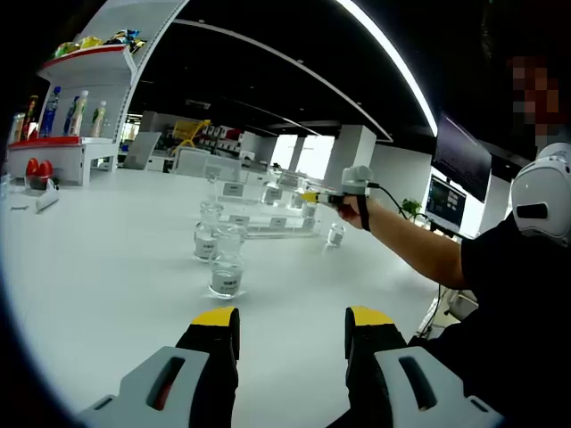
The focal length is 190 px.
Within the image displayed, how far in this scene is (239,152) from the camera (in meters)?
5.35

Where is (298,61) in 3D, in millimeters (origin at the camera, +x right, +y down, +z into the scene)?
(104, -2348, 2138)

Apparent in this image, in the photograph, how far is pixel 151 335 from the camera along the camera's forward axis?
11.7 cm

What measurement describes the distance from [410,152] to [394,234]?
5.19 m

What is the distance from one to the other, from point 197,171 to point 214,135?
16.216 feet

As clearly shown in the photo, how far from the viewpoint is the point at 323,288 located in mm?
306

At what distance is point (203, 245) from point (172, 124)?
6102mm

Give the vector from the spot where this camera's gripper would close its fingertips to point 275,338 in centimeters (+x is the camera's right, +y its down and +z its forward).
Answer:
(-1.6, 8.4, 5.4)

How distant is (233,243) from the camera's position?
203mm

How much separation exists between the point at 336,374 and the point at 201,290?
193mm

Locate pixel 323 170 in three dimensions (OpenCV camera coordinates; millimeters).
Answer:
(877, -1276, 5039)

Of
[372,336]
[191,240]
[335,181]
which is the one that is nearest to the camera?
[372,336]

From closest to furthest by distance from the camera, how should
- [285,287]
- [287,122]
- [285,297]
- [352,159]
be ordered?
[285,297] < [285,287] < [352,159] < [287,122]

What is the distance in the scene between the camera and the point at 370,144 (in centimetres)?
434.0

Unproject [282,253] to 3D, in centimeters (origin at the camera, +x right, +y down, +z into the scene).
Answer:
(-1.9, 7.8, 39.6)

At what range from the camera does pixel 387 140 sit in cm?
451.7

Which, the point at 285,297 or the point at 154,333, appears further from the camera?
the point at 285,297

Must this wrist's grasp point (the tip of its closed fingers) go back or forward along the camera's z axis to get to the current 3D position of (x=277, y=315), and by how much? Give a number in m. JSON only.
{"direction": "forward", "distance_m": 0.092}

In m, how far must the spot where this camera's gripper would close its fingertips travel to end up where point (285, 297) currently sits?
0.15

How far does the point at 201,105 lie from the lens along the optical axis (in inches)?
182.66

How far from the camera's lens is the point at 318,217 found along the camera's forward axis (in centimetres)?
86.9

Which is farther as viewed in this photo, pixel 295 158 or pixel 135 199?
pixel 295 158

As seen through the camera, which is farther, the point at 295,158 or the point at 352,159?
the point at 295,158

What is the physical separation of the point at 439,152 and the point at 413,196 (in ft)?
13.84

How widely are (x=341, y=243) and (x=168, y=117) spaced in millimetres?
6152

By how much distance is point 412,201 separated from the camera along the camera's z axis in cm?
258.6

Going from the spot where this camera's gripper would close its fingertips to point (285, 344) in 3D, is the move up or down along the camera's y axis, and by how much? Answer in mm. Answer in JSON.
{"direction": "down", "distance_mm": 88}
